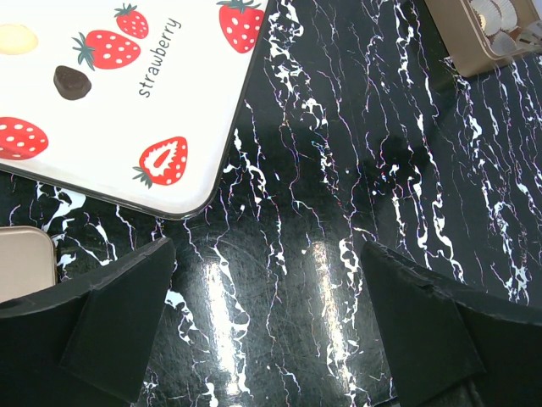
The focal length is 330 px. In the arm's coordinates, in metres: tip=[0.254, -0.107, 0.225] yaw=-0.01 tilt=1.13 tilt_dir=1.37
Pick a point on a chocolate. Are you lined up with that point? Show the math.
Chocolate: pixel (72, 84)
Spot straight below the gripper: (194, 269)
Gap right in the picture: about -0.134 m
Gap up in the picture: about 0.179 m
Picture right, in the arm's axes = (cos(yaw), sin(yaw)) = (cos(-0.01), sin(-0.01)) = (1.000, -0.010)
Picture up, in the arm's axes = (-sin(yaw), cos(yaw)) = (0.010, 1.000)
Move = gap right * picture right + gap up * picture up = -0.134 * (1.000, -0.010) + 0.179 * (0.010, 1.000) = (-0.132, 0.180) m
Goal = tip + move = (0.254, -0.107) + (-0.132, 0.180) = (0.122, 0.073) m
Length of the move = sqrt((-0.132)^2 + 0.180^2) = 0.223 m
Lined up (within 0.02 m)? 0.223 >= 0.02, so no
